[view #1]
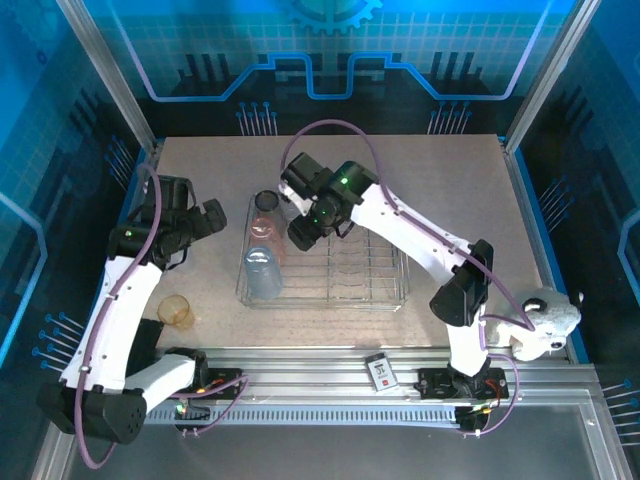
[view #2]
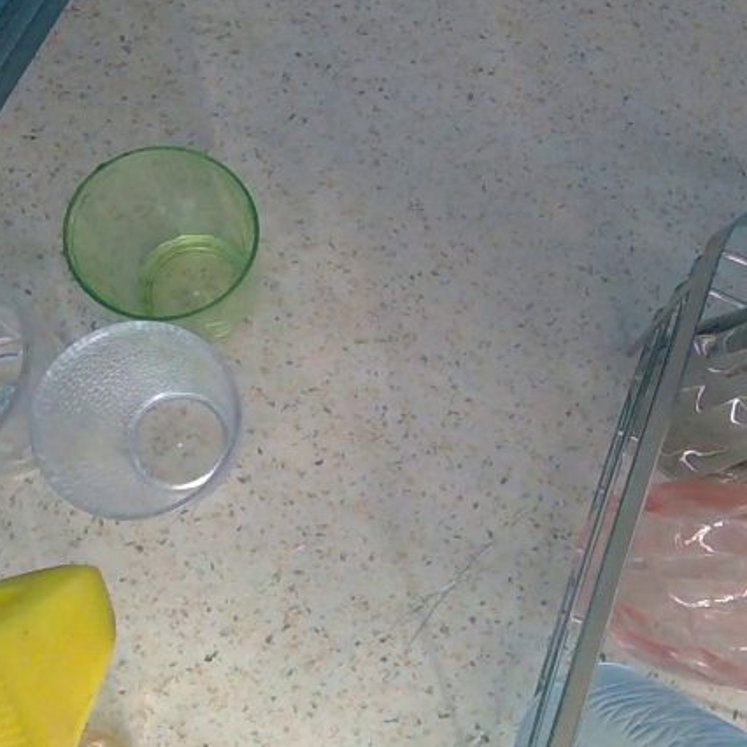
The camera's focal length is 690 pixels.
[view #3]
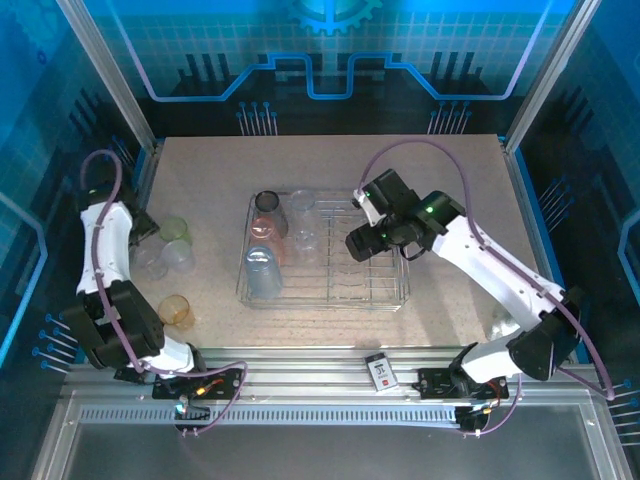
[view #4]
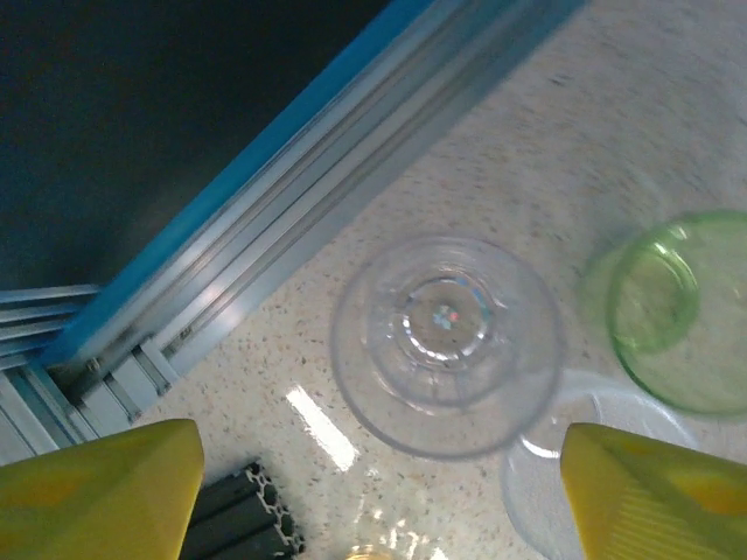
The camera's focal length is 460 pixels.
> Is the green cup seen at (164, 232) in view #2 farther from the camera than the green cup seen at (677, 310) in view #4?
Yep
